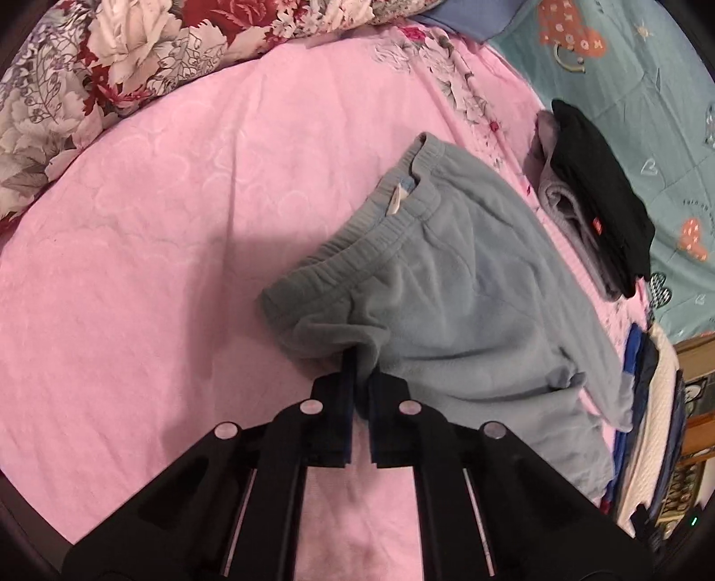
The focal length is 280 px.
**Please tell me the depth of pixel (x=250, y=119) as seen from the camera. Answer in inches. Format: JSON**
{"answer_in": 5.9}

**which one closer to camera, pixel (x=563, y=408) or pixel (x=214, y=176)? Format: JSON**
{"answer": "pixel (x=214, y=176)"}

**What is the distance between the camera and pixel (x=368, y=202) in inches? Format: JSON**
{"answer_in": 6.5}

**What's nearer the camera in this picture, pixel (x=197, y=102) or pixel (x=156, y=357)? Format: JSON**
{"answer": "pixel (x=156, y=357)"}

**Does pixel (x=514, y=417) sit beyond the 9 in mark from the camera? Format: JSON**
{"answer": false}

